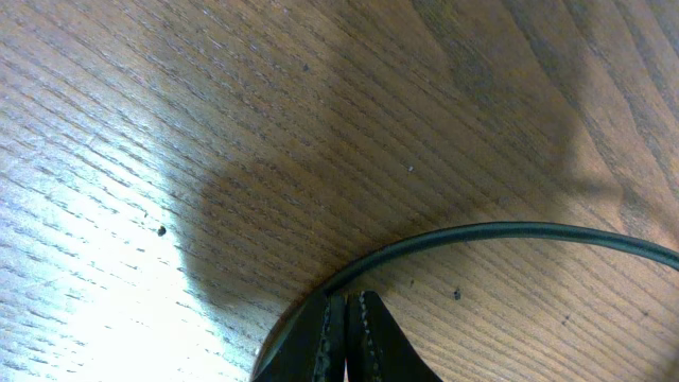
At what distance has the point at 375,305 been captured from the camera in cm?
8.4

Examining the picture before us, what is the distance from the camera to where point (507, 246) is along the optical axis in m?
0.11

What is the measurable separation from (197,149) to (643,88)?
133 millimetres

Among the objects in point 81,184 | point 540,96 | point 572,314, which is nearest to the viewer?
point 81,184

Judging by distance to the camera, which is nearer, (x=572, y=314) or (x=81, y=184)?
(x=81, y=184)

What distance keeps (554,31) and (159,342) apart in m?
0.14

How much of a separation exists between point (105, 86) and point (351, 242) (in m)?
0.07

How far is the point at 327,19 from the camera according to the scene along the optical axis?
8.1cm

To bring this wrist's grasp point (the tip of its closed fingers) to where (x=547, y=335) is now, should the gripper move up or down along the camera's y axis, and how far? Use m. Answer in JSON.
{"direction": "down", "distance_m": 0.019}

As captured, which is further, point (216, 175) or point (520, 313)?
point (520, 313)

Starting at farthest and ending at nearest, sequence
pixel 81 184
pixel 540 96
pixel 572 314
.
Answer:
pixel 572 314, pixel 540 96, pixel 81 184

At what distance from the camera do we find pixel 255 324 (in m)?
0.10

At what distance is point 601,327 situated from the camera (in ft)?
0.43

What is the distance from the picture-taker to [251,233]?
9.0cm

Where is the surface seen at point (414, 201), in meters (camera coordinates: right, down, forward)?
(0.021, 0.003, 0.098)

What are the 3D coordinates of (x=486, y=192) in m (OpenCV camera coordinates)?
(0.043, 0.000, 0.103)

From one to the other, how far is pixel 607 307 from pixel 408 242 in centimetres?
9.0

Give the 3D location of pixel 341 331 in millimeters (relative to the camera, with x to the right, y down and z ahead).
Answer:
(0, 34, 83)

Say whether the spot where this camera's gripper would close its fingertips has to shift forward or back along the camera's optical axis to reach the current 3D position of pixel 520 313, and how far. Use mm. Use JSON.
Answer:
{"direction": "forward", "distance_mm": 24}

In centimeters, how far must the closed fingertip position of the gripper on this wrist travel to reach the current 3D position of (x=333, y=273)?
1.1

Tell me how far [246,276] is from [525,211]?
87 mm

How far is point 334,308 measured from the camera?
8.8 cm

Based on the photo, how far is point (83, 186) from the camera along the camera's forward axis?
0.258ft

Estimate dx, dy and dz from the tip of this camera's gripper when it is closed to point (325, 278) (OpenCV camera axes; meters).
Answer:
(-0.004, -0.009, 0.003)

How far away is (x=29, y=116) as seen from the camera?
0.239 ft

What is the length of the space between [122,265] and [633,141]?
0.511ft
